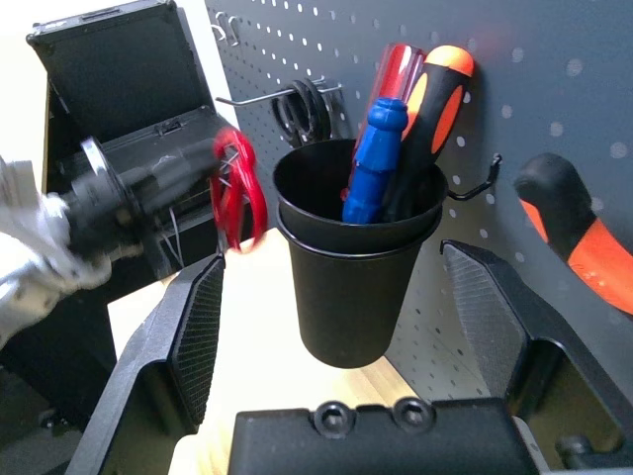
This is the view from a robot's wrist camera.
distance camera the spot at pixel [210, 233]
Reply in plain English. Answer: From the viewpoint of this photo, the spot at pixel [210, 233] is 36.0 inches away.
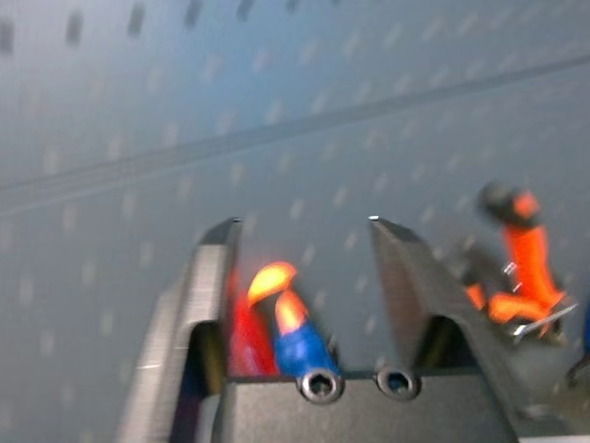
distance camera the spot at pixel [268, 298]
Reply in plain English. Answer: From the viewpoint of this photo, the spot at pixel [268, 298] is 7.0 inches away.
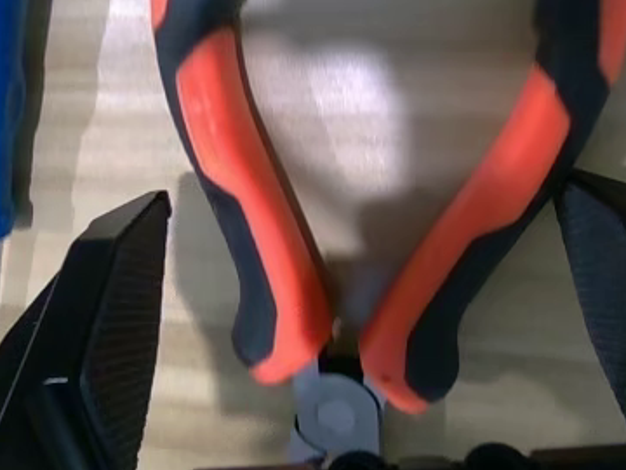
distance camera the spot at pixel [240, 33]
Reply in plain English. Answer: From the viewpoint of this photo, the spot at pixel [240, 33] is 5.3 inches away.
